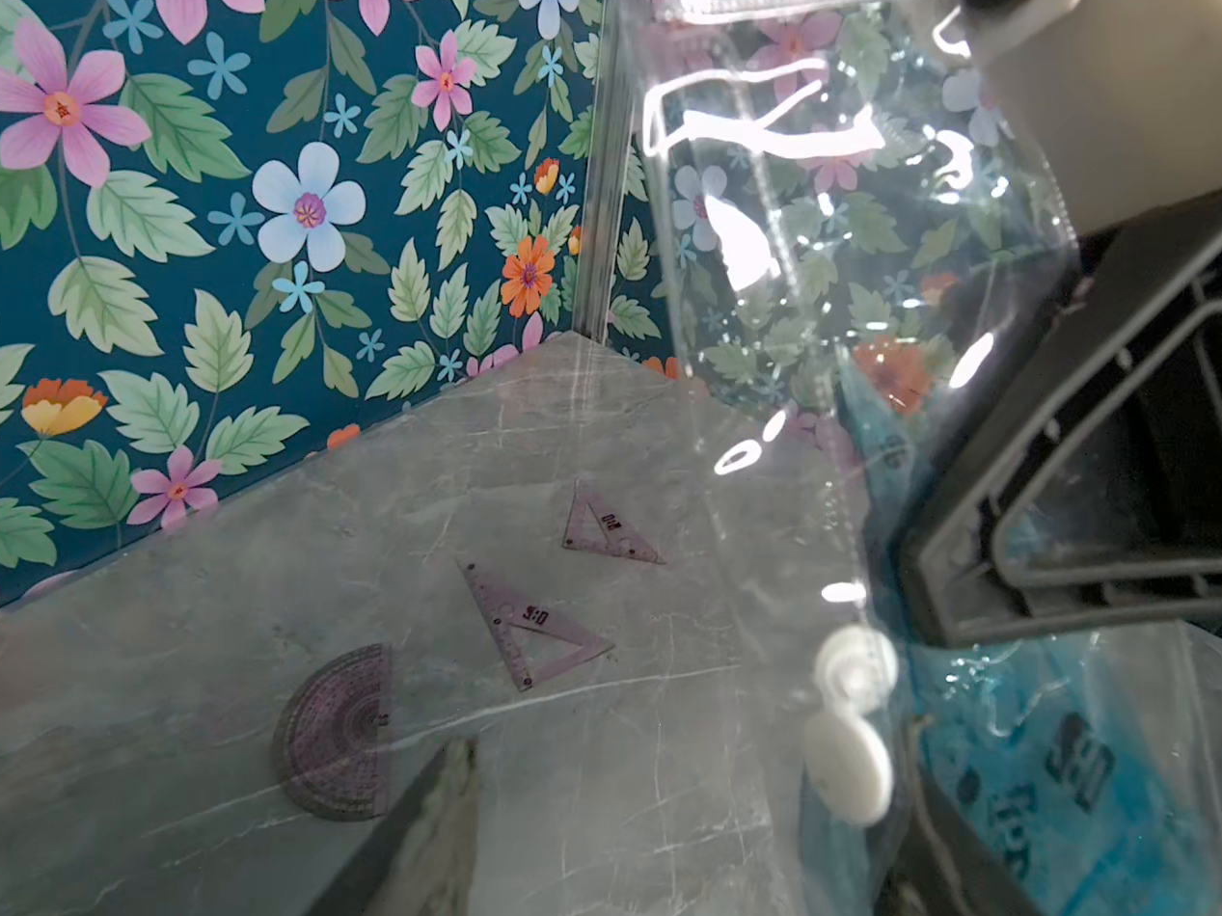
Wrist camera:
1. Estimate the actual length of the protractor.
8.6 centimetres
2. To pick up the protractor, how wide is it across?
5.4 centimetres
